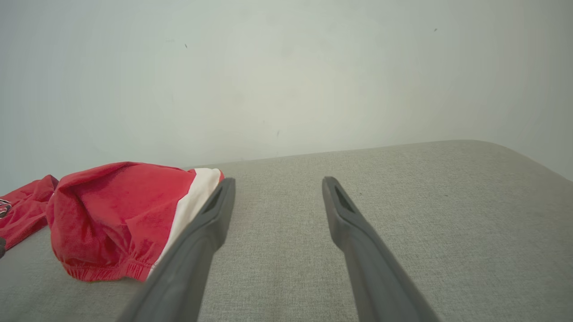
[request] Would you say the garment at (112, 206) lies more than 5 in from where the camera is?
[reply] yes
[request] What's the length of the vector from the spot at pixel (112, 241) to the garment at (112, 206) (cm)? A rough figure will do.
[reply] 4
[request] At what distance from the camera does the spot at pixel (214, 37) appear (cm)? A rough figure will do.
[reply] 49
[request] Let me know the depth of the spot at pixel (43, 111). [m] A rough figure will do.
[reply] 0.60
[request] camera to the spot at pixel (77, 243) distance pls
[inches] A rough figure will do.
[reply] 8
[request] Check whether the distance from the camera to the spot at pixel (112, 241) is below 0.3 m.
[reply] yes
